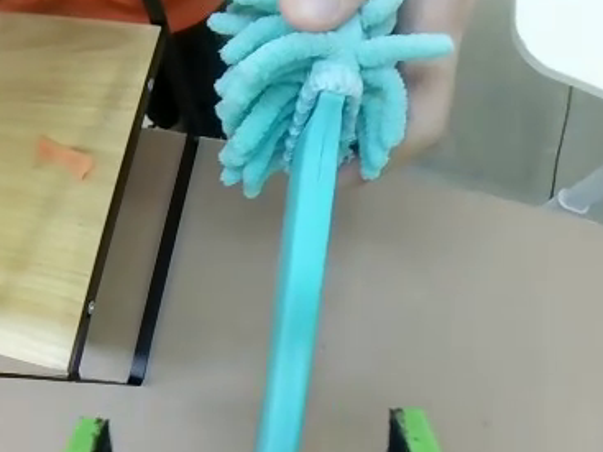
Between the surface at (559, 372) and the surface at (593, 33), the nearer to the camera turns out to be the surface at (559, 372).
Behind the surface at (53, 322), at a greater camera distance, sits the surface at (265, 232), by 17.7 centimeters.
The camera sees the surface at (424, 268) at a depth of 44.9 centimeters.
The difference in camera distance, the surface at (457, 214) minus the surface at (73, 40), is 12.9 centimeters.
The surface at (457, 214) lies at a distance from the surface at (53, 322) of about 30.9 centimeters.
